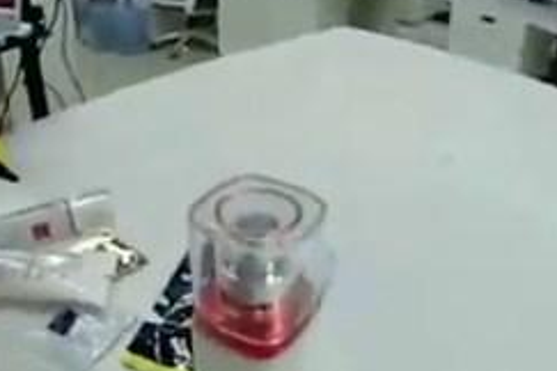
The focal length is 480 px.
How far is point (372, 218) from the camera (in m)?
0.432
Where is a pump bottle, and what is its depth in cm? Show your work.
Position in the image: (253, 328)
Endpoints: (192, 333), (305, 330)
Apparent span = √((305 − 192)² + (333 − 330)²) = 113 px
True span ≈ 4.1 cm
Distance from the camera = focal length × true span ÷ apparent span = 480 × 4.1 ÷ 113 = 17.4 cm
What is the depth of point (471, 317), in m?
0.328
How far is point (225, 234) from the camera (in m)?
0.148
